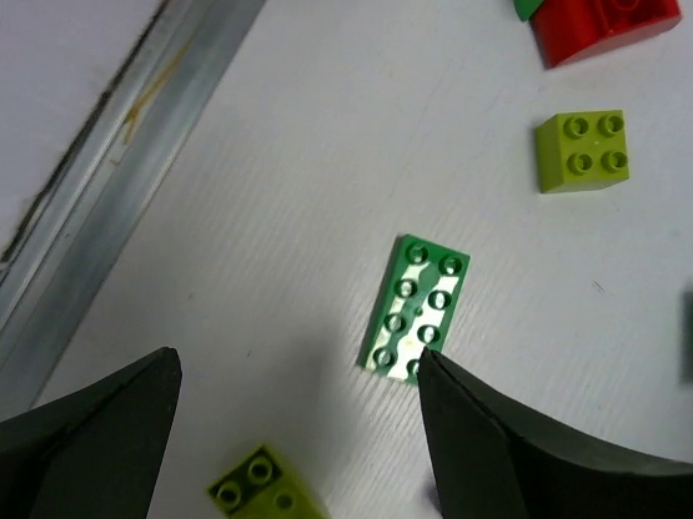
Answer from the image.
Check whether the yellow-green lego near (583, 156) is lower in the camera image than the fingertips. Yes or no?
No.
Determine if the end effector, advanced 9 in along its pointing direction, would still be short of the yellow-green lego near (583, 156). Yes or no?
No.
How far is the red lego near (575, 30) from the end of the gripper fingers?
7.8 in.
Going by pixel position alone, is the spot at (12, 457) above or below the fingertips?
Below.
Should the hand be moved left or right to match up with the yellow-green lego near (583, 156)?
Right.
